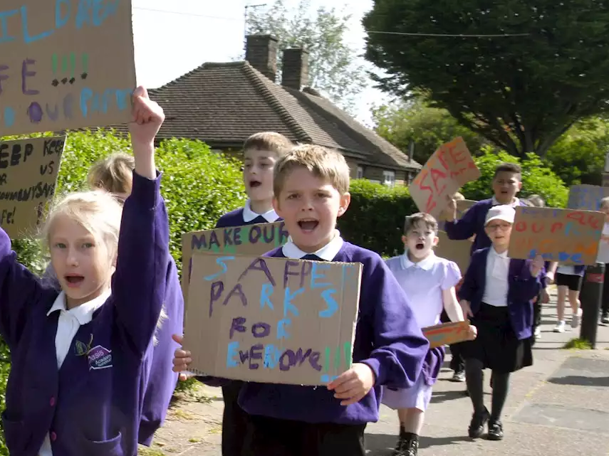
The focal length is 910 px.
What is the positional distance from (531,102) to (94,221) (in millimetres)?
35100

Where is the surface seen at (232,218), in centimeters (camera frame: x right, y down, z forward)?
(-39, -5, 494)

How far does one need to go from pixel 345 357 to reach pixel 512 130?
38162 mm

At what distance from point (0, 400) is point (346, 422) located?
7.93 feet

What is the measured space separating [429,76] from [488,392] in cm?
2948

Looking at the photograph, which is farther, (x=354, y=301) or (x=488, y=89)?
(x=488, y=89)

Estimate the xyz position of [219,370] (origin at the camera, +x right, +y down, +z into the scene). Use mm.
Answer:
(-269, 448, 2849)

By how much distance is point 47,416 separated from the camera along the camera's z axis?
2544mm

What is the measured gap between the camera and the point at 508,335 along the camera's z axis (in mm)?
6811

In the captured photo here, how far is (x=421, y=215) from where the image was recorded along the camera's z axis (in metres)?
6.47

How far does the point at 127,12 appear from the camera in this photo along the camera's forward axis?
8.40 ft

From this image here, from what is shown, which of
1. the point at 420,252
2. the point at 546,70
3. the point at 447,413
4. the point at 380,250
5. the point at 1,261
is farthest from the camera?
the point at 546,70

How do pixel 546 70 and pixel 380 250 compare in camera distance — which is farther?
pixel 546 70

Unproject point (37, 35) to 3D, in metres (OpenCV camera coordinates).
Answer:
(-0.81, -0.58, 2.73)

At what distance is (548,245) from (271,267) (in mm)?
5333

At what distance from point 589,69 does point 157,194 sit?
33681 mm

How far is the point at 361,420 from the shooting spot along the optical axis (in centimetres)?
307

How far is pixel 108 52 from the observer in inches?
102

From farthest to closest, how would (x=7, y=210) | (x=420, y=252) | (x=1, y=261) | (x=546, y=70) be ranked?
(x=546, y=70)
(x=420, y=252)
(x=7, y=210)
(x=1, y=261)

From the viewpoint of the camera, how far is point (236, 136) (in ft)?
107

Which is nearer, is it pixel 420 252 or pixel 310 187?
pixel 310 187

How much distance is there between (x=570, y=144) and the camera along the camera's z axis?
49.0 m

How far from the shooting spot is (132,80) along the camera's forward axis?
8.32 ft
